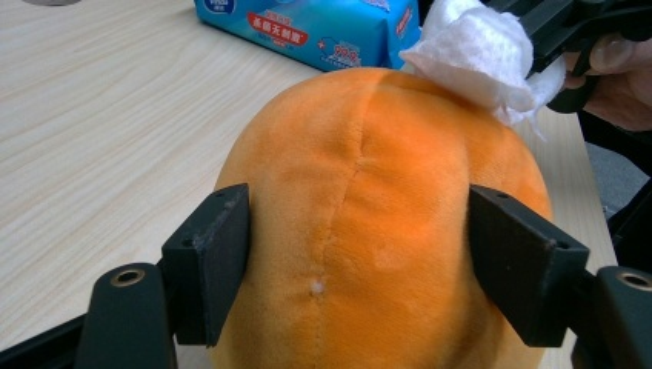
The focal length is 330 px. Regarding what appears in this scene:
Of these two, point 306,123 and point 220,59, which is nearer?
point 306,123

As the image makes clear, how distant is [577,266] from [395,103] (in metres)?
0.055

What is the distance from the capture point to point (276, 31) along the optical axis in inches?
11.72

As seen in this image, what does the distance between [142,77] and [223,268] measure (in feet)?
0.784

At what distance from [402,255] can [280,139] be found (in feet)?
0.149

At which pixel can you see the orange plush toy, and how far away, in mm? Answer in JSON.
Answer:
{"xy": [369, 223], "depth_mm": 77}

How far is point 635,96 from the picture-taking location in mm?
196

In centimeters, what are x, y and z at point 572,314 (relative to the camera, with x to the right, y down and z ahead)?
(4.8, 2.5, 6.5)

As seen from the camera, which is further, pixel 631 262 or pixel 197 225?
pixel 631 262

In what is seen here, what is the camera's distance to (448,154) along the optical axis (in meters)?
0.087

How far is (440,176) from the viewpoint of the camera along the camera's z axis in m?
0.084

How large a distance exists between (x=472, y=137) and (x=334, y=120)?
3.9 cm

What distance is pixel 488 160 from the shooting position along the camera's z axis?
93 mm

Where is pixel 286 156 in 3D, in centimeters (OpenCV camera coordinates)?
(-1.1, -0.8, 9.0)

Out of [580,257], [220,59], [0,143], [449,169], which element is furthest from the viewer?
[220,59]

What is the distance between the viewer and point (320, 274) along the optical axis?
7.5cm

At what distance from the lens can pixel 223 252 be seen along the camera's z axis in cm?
7.3

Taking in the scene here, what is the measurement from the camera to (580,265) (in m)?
0.063
